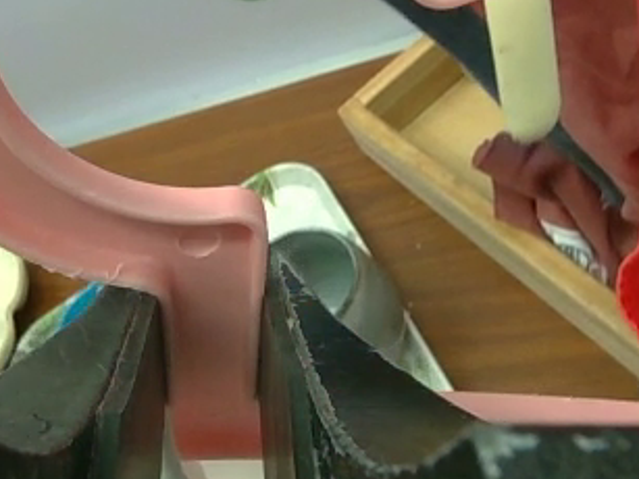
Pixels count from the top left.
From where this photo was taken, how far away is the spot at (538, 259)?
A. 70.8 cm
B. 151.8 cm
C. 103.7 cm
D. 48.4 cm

D

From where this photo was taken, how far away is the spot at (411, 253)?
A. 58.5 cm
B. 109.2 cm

A

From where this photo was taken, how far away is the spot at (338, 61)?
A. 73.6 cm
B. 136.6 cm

A

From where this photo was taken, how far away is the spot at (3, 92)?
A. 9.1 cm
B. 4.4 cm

A

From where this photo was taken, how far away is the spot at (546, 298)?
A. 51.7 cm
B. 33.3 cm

A

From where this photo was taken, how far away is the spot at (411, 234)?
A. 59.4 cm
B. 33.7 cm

A

